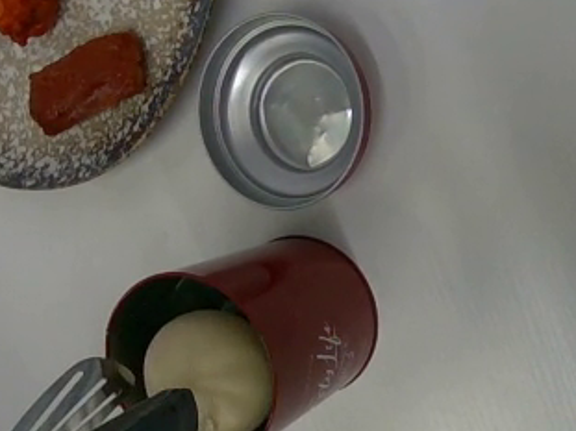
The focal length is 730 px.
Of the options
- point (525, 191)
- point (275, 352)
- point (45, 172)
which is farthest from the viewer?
point (45, 172)

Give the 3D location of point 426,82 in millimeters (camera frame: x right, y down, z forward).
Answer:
(64, -61, 336)

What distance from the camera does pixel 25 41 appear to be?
1.390 ft

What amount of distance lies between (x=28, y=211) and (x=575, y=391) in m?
0.339

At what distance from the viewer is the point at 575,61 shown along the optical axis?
30.1cm

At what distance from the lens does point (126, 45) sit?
1.300 feet

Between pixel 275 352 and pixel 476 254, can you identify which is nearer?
pixel 275 352

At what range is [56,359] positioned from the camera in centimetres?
48.2

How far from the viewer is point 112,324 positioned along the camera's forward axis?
1.047 ft

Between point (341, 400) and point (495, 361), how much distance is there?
3.49 inches

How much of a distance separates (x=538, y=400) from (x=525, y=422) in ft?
0.045

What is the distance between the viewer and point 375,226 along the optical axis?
0.357m

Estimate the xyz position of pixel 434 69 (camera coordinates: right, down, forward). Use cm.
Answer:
(6.7, -6.6, 33.3)

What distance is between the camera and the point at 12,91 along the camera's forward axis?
45.7cm

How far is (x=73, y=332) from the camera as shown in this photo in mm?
470

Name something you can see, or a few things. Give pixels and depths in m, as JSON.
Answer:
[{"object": "round lid", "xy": [284, 108], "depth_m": 0.375}, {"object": "red lunch box", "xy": [315, 320], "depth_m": 0.312}]

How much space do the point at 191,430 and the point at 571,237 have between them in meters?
0.217

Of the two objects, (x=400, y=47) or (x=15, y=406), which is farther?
(x=15, y=406)
